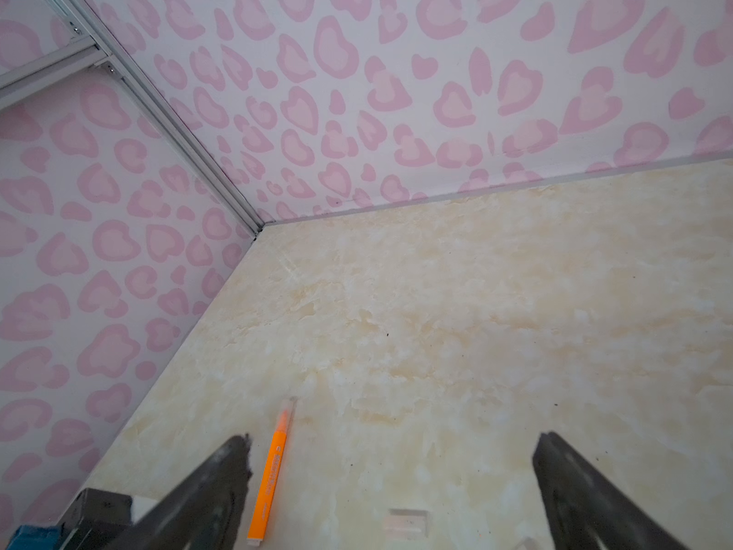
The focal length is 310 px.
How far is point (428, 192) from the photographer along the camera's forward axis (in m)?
0.572

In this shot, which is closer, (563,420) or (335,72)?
(563,420)

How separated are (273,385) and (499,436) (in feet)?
0.978

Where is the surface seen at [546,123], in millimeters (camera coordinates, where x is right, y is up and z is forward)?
(256, 201, 417)

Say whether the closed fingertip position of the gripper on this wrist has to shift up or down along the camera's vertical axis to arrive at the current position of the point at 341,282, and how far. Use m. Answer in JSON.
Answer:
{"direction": "up", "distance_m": 0.039}

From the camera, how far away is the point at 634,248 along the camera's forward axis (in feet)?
1.049

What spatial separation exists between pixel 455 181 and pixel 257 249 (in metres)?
0.451

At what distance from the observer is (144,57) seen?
589mm

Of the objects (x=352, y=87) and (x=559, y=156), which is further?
(x=352, y=87)

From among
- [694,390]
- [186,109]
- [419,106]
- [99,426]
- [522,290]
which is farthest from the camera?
[186,109]

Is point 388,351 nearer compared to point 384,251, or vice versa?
point 388,351

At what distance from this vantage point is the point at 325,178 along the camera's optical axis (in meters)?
0.639

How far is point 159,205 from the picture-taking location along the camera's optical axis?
2.176 feet

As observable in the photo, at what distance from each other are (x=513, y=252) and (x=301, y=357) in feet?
1.054

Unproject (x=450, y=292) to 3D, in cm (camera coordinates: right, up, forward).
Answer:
(11.1, -2.2, 39.8)

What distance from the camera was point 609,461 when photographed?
0.227 m

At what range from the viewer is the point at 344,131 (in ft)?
1.795

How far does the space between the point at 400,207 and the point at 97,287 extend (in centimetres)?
55.4

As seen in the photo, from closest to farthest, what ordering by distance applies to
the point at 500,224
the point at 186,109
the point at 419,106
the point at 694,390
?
the point at 694,390, the point at 500,224, the point at 419,106, the point at 186,109

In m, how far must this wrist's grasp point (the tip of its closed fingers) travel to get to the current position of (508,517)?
0.220

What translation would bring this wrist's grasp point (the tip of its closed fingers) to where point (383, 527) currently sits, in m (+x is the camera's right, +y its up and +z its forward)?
(0.010, -0.160, 0.179)

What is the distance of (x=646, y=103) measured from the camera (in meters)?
0.358

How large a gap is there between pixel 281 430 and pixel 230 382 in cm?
15.0

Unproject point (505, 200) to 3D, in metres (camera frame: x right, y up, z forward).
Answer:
(0.215, 0.107, 0.457)

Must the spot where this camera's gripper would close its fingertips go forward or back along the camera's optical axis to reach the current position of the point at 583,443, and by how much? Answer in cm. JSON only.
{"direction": "forward", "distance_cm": 14.7}

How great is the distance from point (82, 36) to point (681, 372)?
0.910 meters

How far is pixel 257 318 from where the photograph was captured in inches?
21.67
